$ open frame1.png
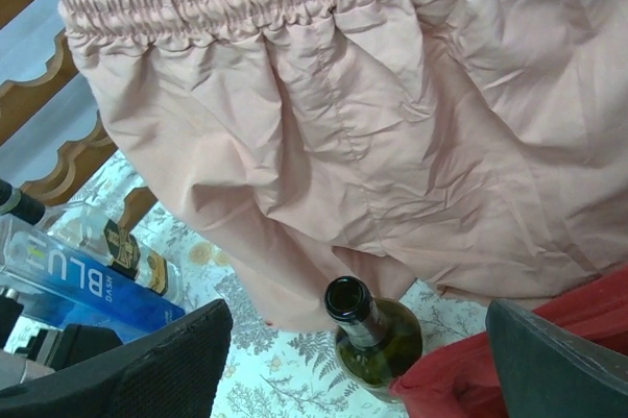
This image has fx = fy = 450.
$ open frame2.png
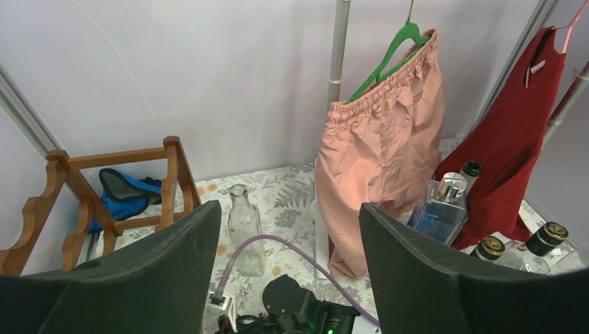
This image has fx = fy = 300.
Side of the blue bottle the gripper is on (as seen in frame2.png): left
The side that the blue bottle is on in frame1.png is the left.
